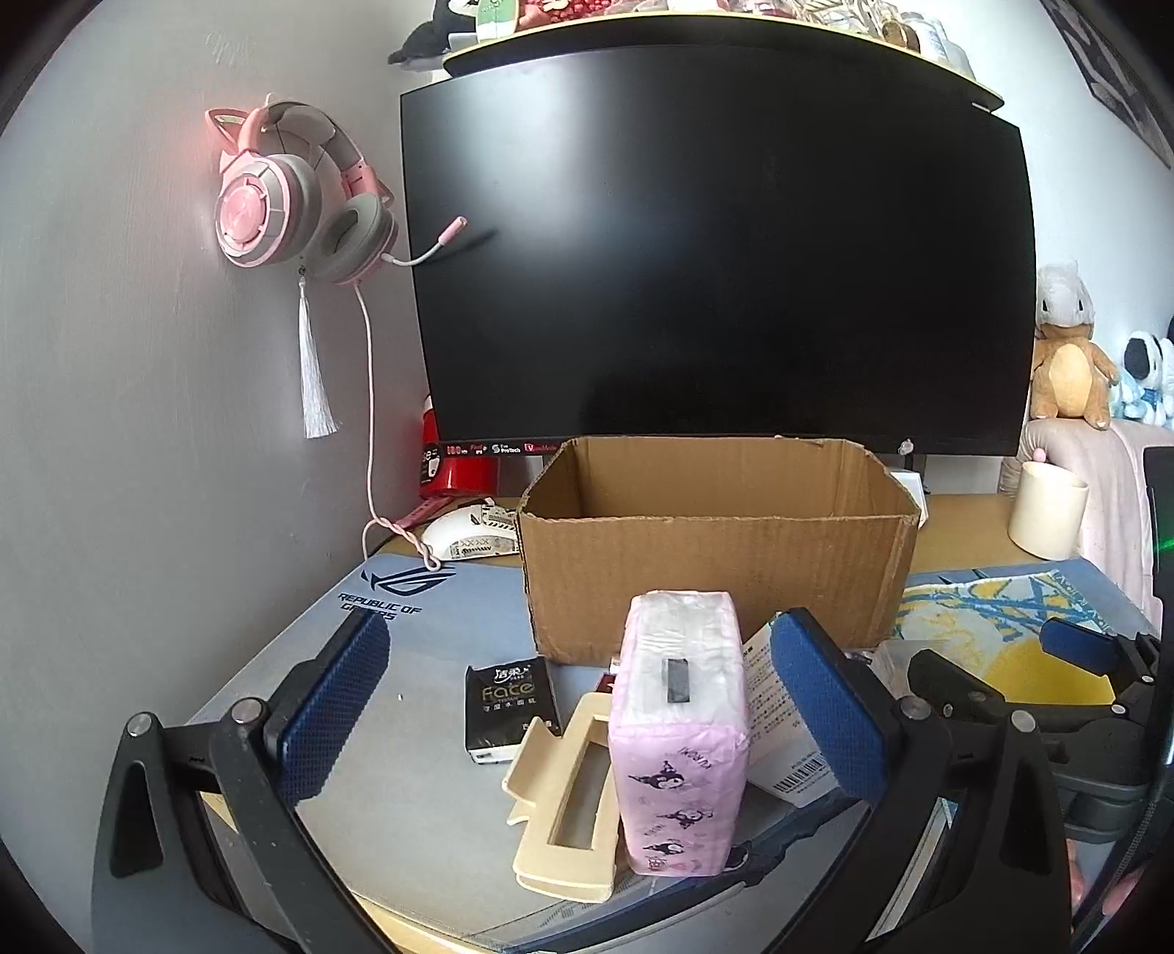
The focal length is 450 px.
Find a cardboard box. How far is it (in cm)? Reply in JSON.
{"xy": [772, 521], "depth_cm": 20.1}
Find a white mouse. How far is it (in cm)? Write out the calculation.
Pixel: (475, 531)
Endpoints: (466, 506), (471, 557)
Apparent size = √((471 - 466)² + (557 - 506)²) = 51 px
Actual size ≈ 4.8 cm
Distance from the camera = focal length × actual size / apparent size = 450 × 4.8 / 51 = 42.4 cm
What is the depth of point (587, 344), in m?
0.36
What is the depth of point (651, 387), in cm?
36.4
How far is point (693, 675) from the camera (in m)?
0.11
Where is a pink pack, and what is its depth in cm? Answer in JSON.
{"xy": [679, 733], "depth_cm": 9.7}
